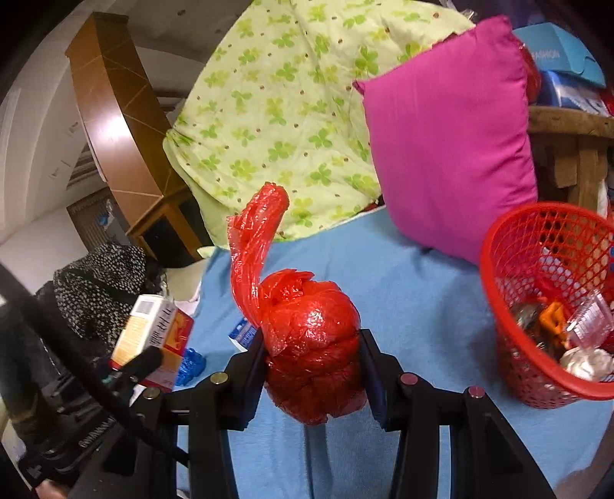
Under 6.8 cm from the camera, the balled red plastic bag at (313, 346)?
No
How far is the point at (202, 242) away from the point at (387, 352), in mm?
Approximately 1135 mm
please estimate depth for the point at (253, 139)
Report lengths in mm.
Approximately 947 mm
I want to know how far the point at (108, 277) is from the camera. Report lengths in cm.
Approximately 77.0 cm
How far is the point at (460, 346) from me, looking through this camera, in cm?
Approximately 24.7 cm
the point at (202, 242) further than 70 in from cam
No
